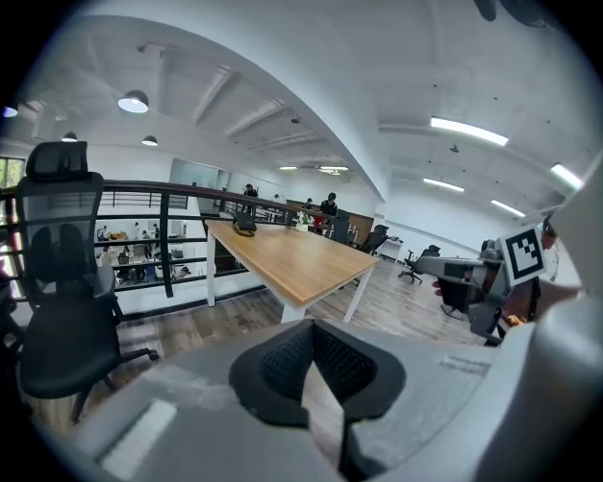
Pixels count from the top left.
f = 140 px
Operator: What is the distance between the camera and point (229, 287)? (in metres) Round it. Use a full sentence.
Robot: The distance between the lens and point (229, 287) is 1.32 metres.
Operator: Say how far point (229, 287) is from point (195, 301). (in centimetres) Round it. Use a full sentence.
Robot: Point (229, 287) and point (195, 301) sit about 35 centimetres from each other.
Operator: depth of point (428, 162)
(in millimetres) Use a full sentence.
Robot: Looking through the camera, point (428, 162) is about 3118 millimetres away.
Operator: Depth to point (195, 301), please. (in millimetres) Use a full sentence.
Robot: The distance from the camera to point (195, 301) is 1034 millimetres.
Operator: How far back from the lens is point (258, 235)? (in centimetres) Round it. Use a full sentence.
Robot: The estimated depth of point (258, 235) from the camera is 89 centimetres.
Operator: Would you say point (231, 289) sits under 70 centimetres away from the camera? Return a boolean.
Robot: false
